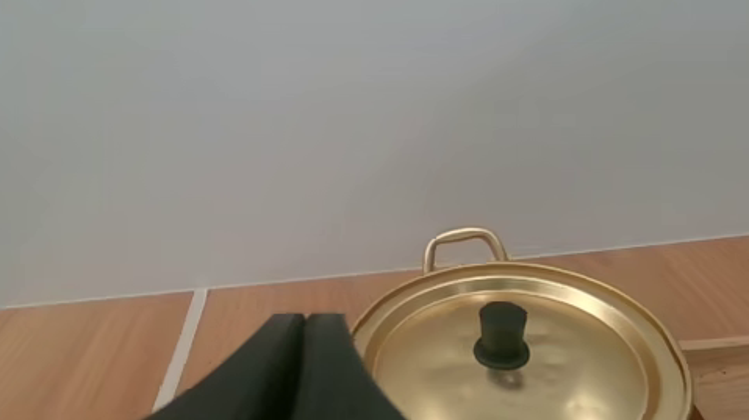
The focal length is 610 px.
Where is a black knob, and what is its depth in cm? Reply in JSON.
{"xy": [502, 348], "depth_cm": 29.4}
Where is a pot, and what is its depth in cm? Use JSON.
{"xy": [529, 369], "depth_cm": 29.3}
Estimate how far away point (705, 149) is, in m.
0.483
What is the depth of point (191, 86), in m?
0.447
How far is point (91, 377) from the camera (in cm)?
43.4
